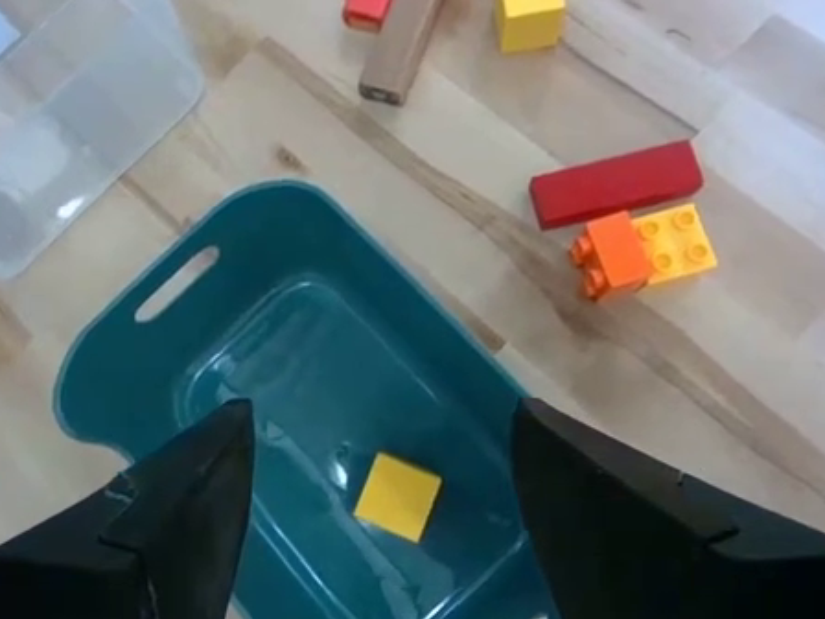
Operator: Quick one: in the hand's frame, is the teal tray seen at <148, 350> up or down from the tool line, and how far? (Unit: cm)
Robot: 5.3 centimeters down
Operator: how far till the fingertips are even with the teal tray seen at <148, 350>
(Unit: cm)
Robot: 16.3 centimeters
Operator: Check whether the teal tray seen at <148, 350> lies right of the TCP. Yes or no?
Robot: No
